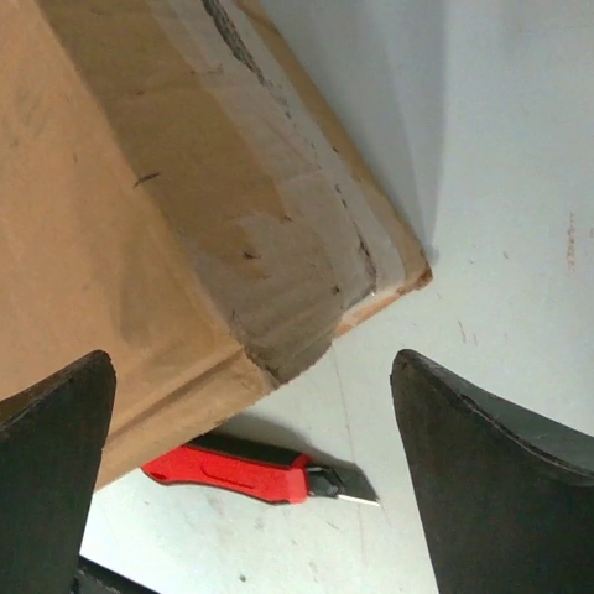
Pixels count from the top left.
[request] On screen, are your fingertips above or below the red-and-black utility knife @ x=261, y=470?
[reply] above
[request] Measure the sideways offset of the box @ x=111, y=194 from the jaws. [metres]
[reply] 0.038 m to the left
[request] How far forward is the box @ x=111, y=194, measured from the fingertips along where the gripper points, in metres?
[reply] around 0.033 m
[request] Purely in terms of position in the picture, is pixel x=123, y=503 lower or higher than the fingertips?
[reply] lower
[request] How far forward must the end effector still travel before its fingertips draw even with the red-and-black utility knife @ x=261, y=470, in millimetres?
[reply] around 36 mm
